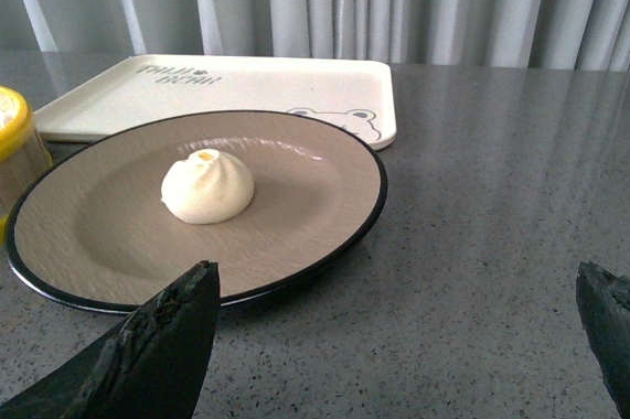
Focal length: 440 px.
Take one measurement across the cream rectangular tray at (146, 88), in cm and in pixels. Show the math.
Physical size ≈ 38.7 cm
Edge pixels: (62, 96), (393, 105)
Size in pixels = √((393 - 62)² + (105 - 96)²) = 331 px
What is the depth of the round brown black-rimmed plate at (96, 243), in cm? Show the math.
Physical size ≈ 21.2 cm
Edge pixels: (8, 224), (385, 196)
Size in pixels = √((385 - 8)² + (224 - 196)²) = 378 px
Depth = focal length · physical size / size in pixels = 440 · 21.2 / 378 = 24.7 cm
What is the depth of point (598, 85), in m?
0.626
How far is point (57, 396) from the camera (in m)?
0.060
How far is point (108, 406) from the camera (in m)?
0.062
